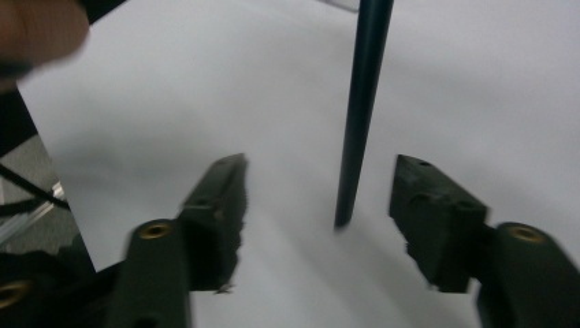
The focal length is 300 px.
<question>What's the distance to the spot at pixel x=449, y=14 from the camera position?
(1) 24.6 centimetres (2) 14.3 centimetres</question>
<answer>(1) 24.6 centimetres</answer>
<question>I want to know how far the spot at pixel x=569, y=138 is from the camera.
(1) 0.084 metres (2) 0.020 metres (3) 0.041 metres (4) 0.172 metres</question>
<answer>(4) 0.172 metres</answer>
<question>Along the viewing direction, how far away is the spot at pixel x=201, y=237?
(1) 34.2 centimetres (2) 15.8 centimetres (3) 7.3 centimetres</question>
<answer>(3) 7.3 centimetres</answer>
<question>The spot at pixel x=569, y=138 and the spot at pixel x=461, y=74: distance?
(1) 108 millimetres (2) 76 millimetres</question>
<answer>(2) 76 millimetres</answer>
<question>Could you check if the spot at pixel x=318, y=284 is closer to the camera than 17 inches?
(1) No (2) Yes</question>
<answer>(2) Yes</answer>
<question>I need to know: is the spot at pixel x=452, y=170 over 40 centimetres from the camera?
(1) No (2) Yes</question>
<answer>(1) No</answer>
